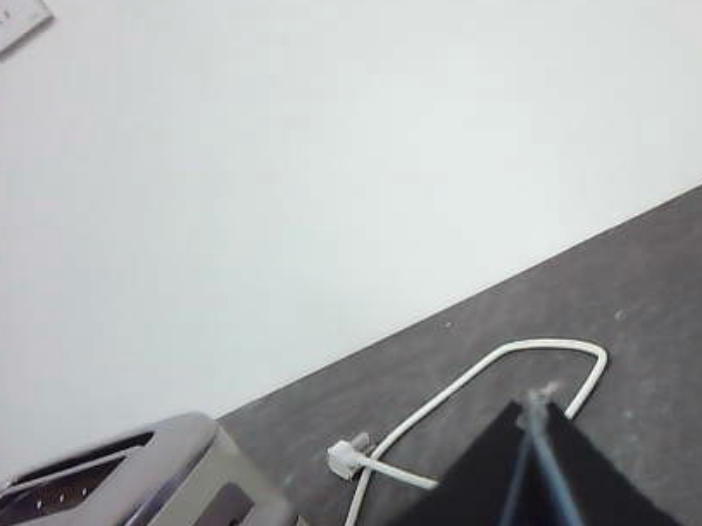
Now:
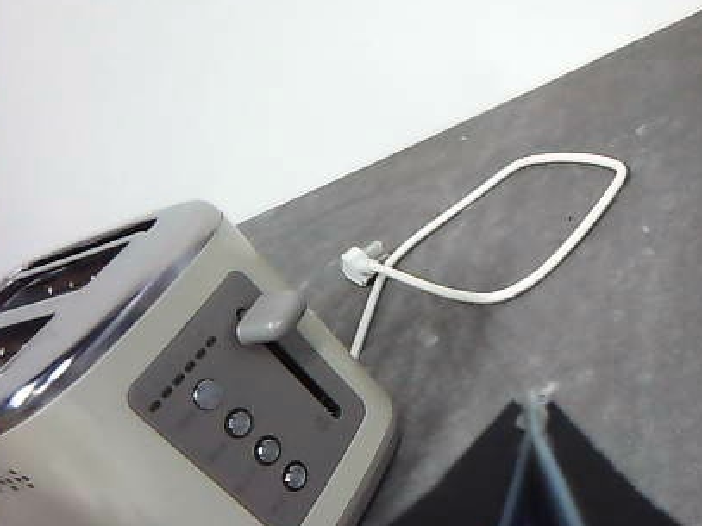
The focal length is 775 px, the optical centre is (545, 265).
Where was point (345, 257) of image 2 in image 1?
[332, 451]
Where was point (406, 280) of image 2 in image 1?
[392, 473]
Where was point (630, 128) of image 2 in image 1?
[608, 313]
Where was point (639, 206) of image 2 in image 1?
[621, 391]
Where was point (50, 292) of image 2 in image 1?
[40, 507]
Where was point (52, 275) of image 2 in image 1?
[40, 486]
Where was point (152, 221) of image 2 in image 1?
[149, 435]
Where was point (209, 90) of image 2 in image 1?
[202, 287]
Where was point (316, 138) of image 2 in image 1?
[304, 329]
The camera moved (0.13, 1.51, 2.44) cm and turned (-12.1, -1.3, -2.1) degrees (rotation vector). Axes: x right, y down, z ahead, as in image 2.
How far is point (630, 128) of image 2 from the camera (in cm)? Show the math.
Match in image 1: (608, 313)
Lens distortion: small
With the camera's turn undone = (608, 313) rotated by (12.1, 1.3, 2.1) degrees = (628, 151)
Shift in y = 151 - 128 = 23 px
Pixels from centre = 151 - 265 = -114 px
Depth = (focal length * move down - pixels from centre * move ahead) / shift = (775 * 1.51 - (-114) * 2.44) / 23 = (1170.25 - (-278.16)) / 23 = 1448.41 / 23 = 63.0 cm
